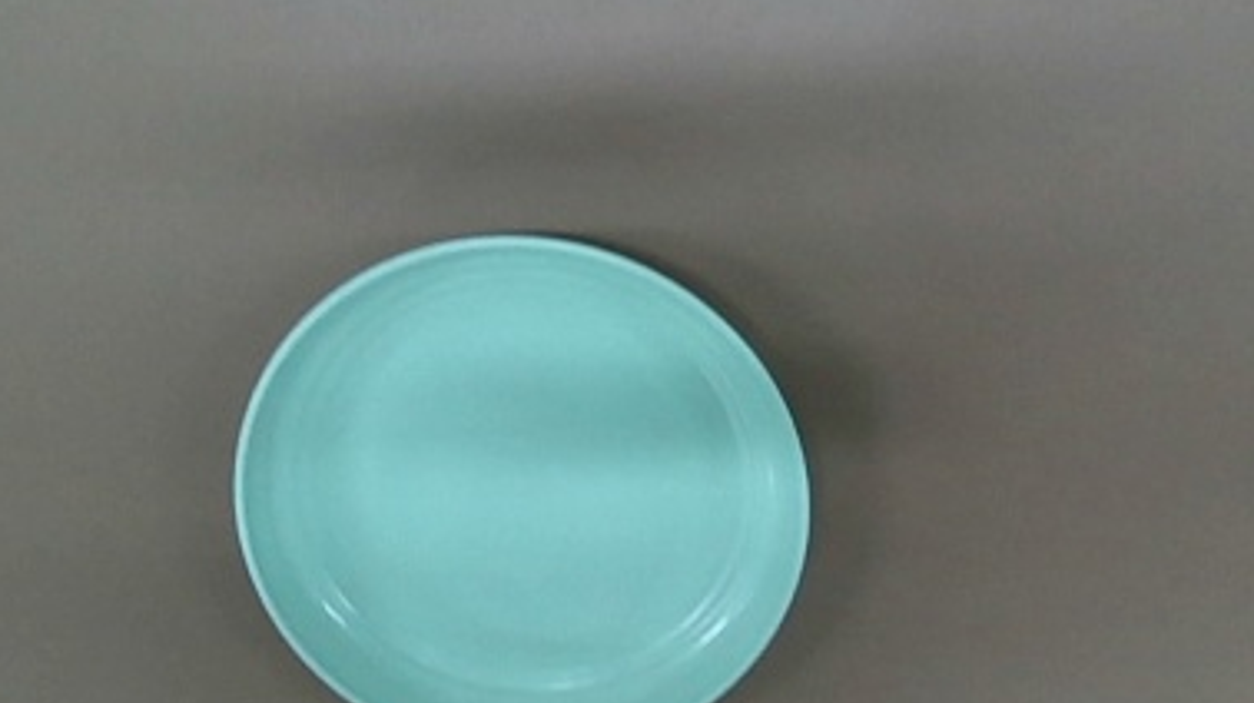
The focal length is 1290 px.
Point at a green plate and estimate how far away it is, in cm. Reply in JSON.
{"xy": [522, 485], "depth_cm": 46.3}
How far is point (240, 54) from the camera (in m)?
0.42
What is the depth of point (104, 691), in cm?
49.3
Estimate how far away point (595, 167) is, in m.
0.44
